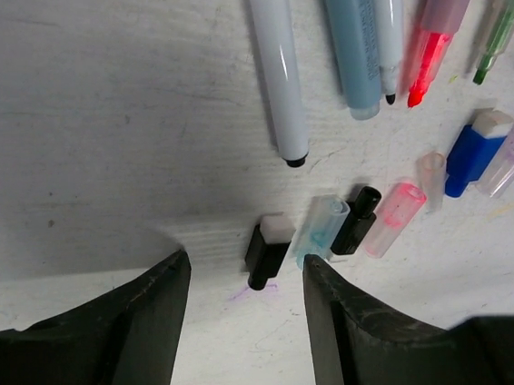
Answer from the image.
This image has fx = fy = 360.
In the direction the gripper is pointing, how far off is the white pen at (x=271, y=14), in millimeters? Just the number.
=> 19
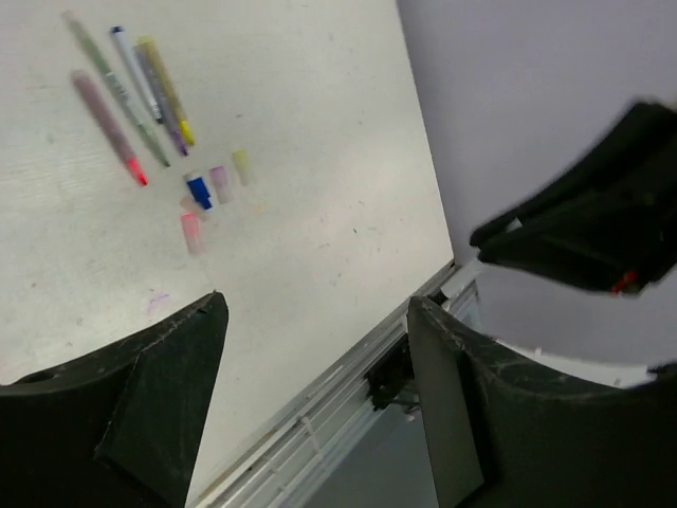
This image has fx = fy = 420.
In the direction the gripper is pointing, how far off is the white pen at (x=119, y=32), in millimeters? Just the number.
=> 311
